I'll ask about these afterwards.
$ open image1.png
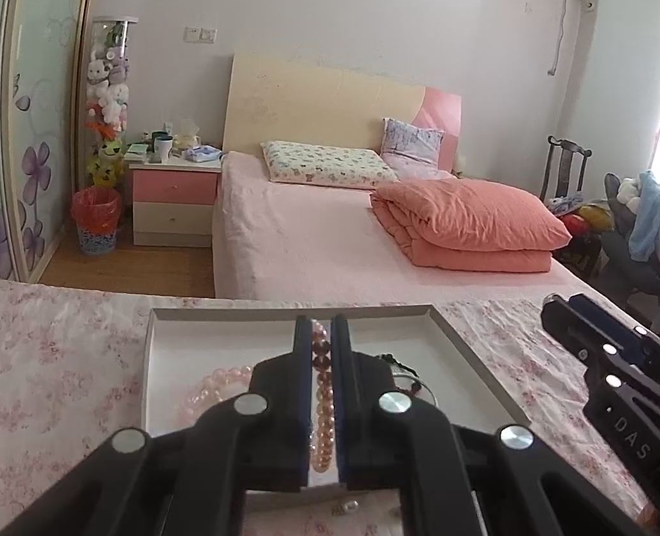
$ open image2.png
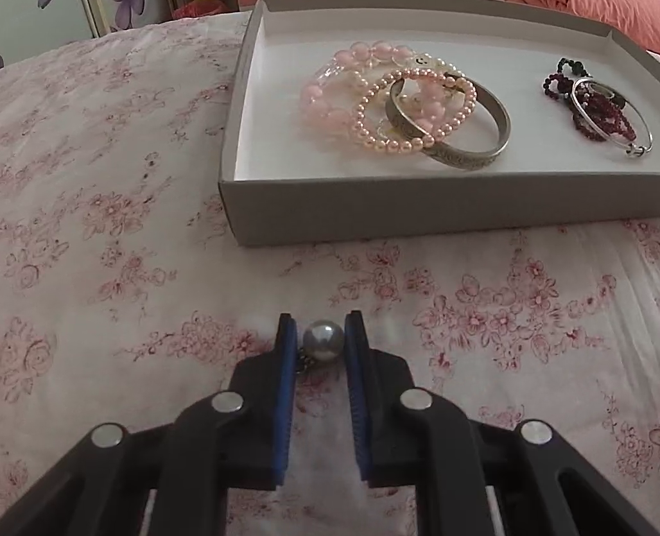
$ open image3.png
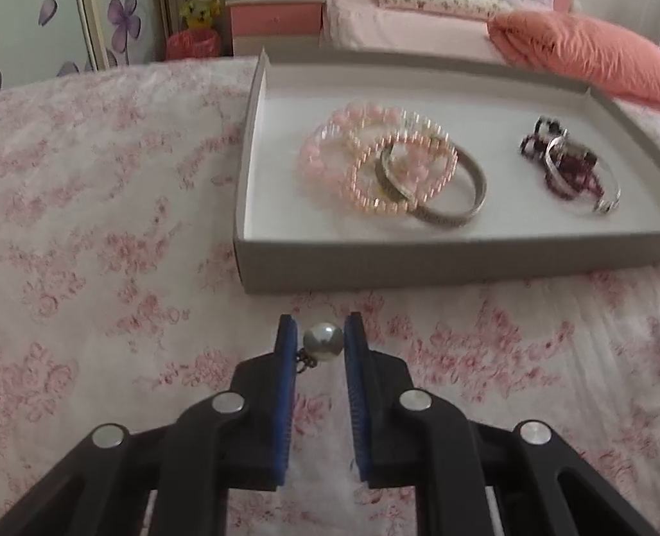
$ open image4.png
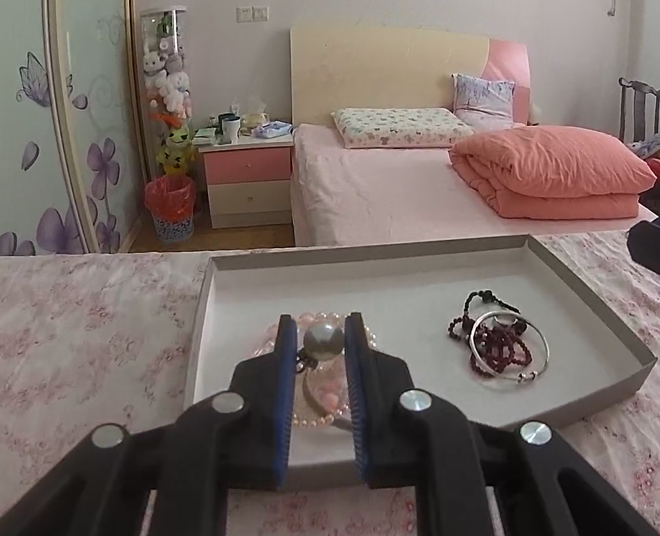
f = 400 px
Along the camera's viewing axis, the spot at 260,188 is 1.92 m out.
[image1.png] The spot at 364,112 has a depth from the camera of 2.19 m.
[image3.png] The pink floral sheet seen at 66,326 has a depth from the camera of 0.15 m.
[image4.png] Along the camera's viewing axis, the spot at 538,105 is 2.25 m out.
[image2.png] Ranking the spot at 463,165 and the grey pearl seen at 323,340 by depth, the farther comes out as the spot at 463,165.
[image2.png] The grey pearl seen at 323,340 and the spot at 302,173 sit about 0.08 m from each other.
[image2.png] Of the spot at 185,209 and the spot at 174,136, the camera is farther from the spot at 174,136.
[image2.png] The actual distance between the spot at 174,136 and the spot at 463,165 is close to 0.15 m.
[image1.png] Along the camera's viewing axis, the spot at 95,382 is 0.30 m out.
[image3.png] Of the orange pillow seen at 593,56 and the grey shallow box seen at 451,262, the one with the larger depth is the orange pillow.
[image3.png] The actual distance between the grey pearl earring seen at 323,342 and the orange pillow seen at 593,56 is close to 1.27 m.
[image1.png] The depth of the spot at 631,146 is 2.12 m.
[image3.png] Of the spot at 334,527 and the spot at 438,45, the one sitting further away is the spot at 438,45.
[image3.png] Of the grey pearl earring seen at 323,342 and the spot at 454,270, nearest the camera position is the grey pearl earring seen at 323,342.
